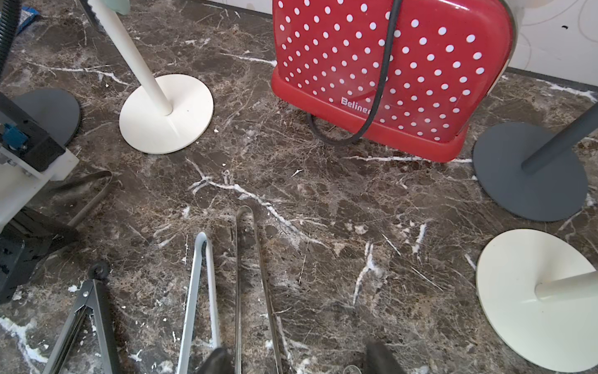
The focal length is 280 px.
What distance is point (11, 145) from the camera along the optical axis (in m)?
0.248

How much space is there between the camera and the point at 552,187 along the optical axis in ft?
1.160

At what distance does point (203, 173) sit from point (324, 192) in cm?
16.7

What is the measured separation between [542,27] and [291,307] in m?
0.519

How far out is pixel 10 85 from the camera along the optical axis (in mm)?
458

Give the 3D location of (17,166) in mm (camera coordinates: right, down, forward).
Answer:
(-246, -16, 242)

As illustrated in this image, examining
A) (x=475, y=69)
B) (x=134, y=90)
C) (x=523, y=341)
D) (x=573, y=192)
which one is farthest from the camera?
(x=134, y=90)

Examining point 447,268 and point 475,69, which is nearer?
point 475,69

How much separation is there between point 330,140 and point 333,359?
25.8 centimetres

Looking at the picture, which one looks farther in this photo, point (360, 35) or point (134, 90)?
point (134, 90)

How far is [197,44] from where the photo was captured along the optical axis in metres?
0.490

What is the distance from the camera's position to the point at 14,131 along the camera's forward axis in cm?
25.2

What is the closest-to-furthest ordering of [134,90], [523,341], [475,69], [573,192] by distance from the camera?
1. [475,69]
2. [523,341]
3. [573,192]
4. [134,90]

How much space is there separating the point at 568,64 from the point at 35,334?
0.799 m

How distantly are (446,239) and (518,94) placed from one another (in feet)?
0.860

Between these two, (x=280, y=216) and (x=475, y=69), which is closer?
(x=475, y=69)

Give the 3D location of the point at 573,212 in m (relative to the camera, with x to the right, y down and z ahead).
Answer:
(0.337, 0.030, 0.340)

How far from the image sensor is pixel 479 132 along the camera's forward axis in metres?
0.399

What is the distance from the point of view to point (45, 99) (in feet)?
1.435

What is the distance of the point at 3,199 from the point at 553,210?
1.888 ft

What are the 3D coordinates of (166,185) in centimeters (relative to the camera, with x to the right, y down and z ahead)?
(-17.8, -0.1, 37.3)

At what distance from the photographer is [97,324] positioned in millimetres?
283

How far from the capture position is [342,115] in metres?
0.378
